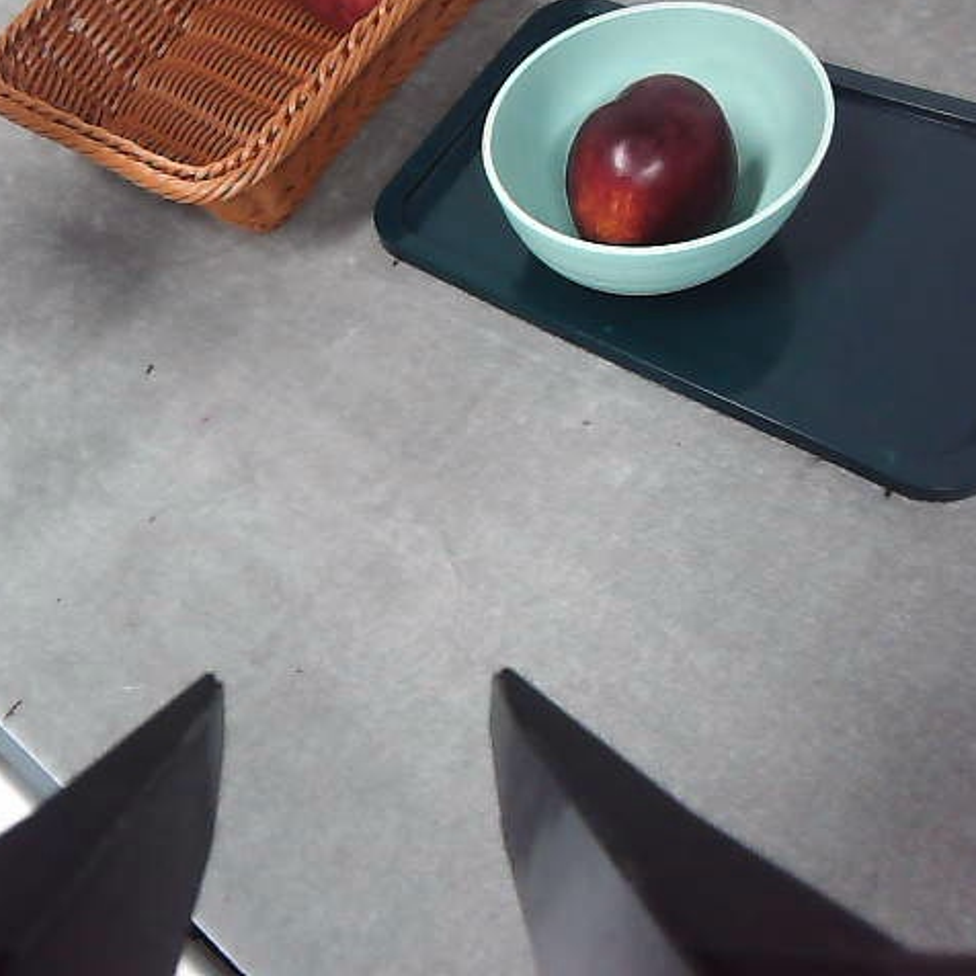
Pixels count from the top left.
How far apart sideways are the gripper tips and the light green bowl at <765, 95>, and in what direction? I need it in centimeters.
15.5 centimeters to the right
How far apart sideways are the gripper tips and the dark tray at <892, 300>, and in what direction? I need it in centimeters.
19.7 centimeters to the right
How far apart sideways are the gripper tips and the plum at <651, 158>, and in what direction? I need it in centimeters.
10.5 centimeters to the right
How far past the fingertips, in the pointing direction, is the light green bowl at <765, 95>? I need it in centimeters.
27.4 centimeters
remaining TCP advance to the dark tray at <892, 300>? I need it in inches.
9.3 inches
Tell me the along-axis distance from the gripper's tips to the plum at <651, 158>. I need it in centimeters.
24.4 centimeters
